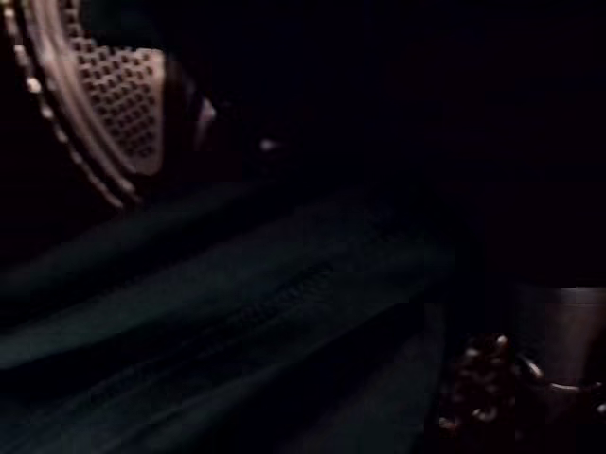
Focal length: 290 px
Q: How far is pixel (87, 341) from pixel (62, 342) (centimeters)?
A: 1.0 cm.
Q: How far is pixel (557, 340) from pixel (579, 377) (centimeters)?
A: 1.1 cm.
Q: How far is pixel (520, 303) from pixel (23, 332)?
A) 9.1 cm B) 15.9 cm
A: B
